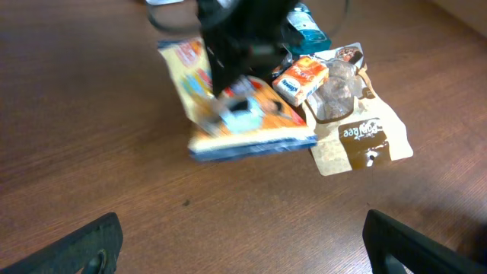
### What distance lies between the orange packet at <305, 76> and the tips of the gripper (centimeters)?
32.2 centimeters.

